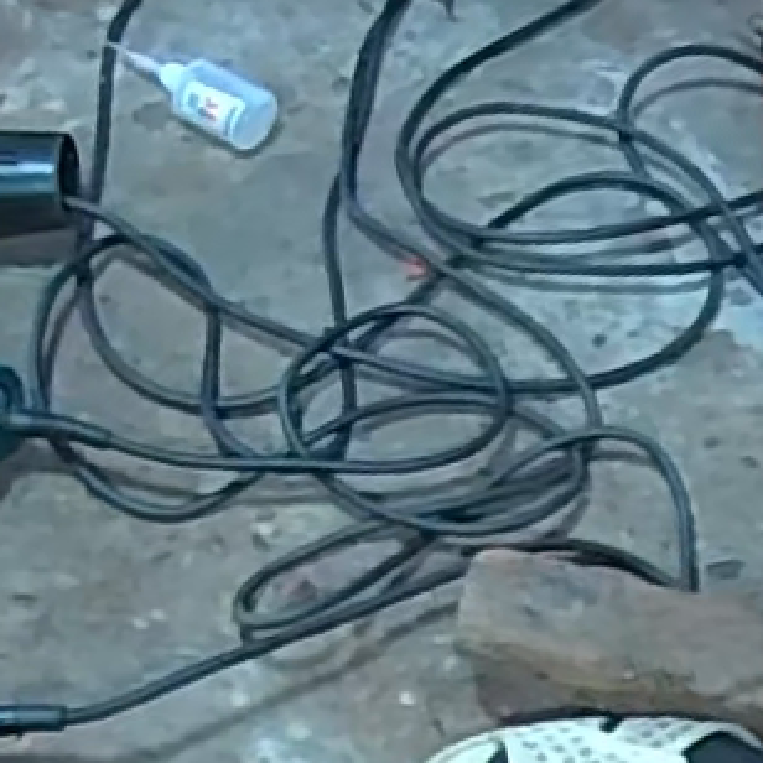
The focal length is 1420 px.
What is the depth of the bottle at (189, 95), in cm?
83.2
